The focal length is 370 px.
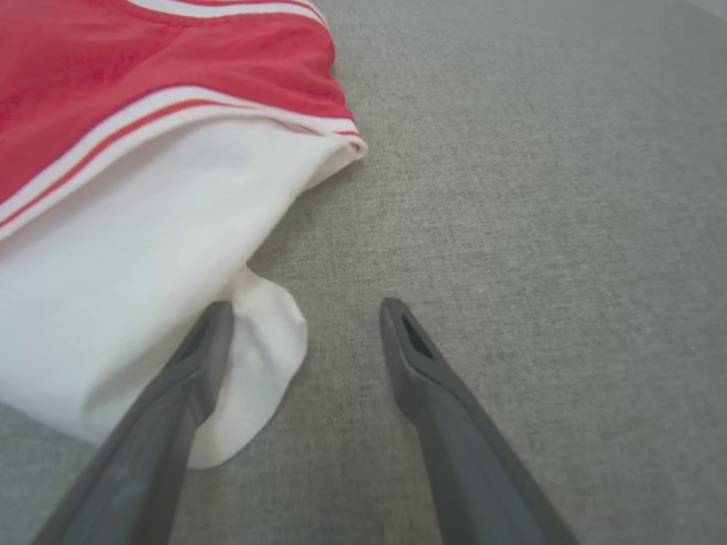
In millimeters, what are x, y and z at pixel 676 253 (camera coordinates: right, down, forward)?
(95, -6, 122)

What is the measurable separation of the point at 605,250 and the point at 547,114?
0.07 m

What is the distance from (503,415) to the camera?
9.4cm

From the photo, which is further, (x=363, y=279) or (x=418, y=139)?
(x=418, y=139)

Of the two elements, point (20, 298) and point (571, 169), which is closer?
point (20, 298)

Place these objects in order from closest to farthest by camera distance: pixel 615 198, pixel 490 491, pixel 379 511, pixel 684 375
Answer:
pixel 490 491 → pixel 379 511 → pixel 684 375 → pixel 615 198

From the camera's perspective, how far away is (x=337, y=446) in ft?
0.28

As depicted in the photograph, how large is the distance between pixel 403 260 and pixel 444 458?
0.06m

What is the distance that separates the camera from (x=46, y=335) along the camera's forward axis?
0.08 metres

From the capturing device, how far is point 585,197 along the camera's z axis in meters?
0.13

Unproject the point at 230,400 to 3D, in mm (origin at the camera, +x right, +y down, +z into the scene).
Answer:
(-33, 32, 88)

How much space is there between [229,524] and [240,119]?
107mm

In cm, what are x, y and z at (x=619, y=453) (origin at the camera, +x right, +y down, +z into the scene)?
(6.2, 4.4, 9.2)

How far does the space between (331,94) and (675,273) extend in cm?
12.5

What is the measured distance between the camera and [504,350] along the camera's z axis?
0.335 feet

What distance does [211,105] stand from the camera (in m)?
0.10

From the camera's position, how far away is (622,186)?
13.6cm

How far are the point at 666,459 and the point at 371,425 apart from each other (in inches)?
2.87

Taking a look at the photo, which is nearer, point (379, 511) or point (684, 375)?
point (379, 511)

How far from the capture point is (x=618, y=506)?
87mm

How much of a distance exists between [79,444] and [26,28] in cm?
15.3

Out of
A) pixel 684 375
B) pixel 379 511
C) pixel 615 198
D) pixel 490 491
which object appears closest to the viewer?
pixel 490 491

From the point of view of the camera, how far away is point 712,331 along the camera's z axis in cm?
10.9
